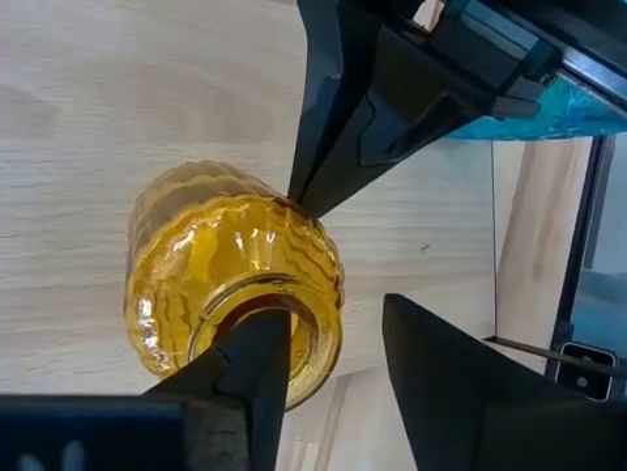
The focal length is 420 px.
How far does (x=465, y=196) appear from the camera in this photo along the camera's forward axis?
0.278 metres

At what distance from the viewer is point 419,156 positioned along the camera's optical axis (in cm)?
25.8

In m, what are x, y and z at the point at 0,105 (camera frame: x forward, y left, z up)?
(0.157, 0.119, 0.049)

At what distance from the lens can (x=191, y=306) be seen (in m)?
0.101

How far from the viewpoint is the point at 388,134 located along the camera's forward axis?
117 millimetres

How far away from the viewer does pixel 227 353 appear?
7.1 cm

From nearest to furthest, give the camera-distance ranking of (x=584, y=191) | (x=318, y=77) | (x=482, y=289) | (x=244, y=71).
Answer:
(x=318, y=77), (x=244, y=71), (x=482, y=289), (x=584, y=191)

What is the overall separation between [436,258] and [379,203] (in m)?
0.056

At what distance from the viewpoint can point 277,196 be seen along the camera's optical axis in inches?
4.90

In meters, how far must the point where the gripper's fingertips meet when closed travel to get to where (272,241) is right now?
0.027

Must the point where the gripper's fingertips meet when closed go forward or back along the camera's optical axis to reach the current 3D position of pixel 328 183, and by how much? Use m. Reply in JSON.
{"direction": "forward", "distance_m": 0.025}

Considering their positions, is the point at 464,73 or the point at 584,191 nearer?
the point at 464,73

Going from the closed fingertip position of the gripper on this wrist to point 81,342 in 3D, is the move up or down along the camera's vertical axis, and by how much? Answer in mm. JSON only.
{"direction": "down", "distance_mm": 24}

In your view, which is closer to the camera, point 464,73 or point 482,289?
point 464,73

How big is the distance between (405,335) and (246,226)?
1.89 inches

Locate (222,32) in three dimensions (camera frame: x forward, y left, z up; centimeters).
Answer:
(19.8, 4.3, 9.5)

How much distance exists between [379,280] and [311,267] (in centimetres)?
13.7

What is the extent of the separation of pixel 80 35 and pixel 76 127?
0.122 feet

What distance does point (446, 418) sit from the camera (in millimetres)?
72

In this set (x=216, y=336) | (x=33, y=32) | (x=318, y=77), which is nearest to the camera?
(x=216, y=336)

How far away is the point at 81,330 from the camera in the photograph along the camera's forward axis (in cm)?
17.2

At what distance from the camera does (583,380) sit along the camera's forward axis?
1.201 feet

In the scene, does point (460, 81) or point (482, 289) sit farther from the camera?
point (482, 289)

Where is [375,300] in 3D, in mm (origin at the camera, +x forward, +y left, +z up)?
(245, -36, -37)

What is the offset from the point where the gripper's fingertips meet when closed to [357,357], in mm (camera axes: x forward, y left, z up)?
(130, -17, -49)

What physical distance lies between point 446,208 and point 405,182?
37 millimetres

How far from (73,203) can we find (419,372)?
153 mm
